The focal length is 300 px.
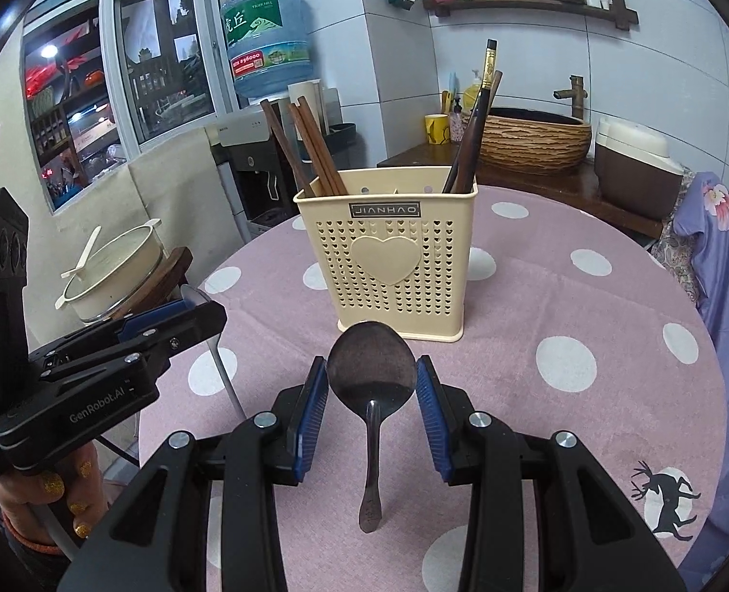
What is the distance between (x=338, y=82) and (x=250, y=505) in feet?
3.299

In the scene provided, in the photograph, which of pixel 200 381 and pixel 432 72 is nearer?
pixel 200 381

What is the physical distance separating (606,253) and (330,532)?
49.6cm

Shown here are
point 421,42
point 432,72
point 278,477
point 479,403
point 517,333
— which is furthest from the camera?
point 432,72

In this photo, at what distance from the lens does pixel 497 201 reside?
1.663ft

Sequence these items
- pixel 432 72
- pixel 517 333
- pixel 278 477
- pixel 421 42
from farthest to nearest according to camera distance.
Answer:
pixel 432 72 → pixel 421 42 → pixel 517 333 → pixel 278 477

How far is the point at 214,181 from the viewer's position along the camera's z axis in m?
0.896

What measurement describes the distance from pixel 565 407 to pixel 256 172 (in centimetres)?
102.3

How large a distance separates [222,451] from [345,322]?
0.798ft

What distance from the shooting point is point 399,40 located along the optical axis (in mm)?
675

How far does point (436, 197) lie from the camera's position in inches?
7.36

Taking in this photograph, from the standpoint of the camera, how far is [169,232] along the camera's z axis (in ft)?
2.700

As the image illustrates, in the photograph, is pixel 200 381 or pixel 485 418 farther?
pixel 200 381

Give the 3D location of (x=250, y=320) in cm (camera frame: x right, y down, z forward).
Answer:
(-14.6, 3.1, 35.8)

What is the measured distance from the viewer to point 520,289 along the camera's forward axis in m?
0.318

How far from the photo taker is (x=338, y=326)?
322mm

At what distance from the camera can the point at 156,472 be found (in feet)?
0.170

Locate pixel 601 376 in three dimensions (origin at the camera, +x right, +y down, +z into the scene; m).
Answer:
(0.227, 0.079, 0.209)

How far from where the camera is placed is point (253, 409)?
0.257 m

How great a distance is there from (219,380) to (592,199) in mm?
745

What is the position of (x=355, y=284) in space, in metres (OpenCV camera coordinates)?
(-0.008, -0.010, 0.270)

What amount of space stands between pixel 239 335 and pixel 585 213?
619mm

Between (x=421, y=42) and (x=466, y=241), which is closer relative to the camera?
(x=466, y=241)
